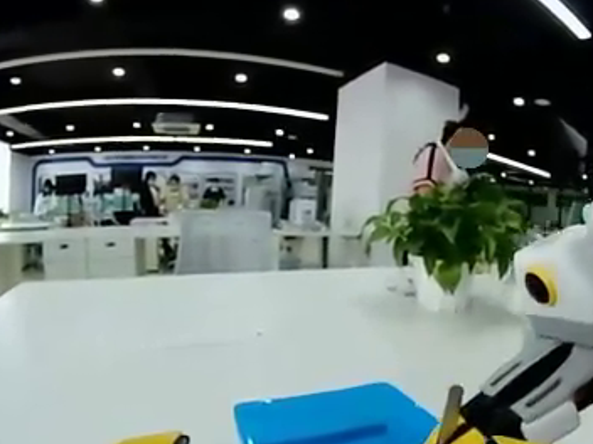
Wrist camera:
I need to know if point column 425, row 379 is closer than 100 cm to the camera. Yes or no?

Yes.

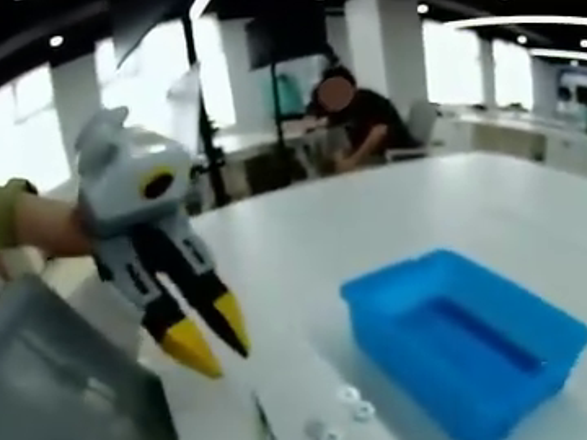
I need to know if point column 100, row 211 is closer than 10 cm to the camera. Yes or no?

No.

